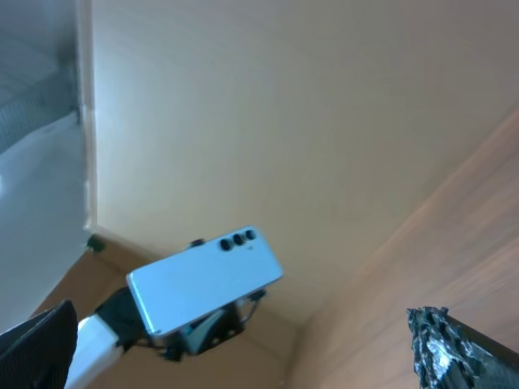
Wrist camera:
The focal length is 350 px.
Q: how far are the fingertips from the phone?

26 centimeters.

